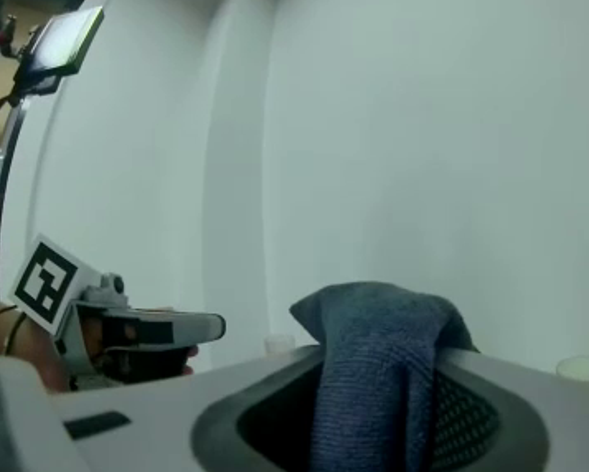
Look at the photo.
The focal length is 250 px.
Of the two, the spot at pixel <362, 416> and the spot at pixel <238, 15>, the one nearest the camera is the spot at pixel <362, 416>.
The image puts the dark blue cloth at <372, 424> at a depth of 2.6 in.
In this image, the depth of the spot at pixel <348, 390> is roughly 2.9 in.
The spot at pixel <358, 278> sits 21.7 in from the camera.
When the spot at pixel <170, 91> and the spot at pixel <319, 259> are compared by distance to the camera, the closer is the spot at pixel <319, 259>.
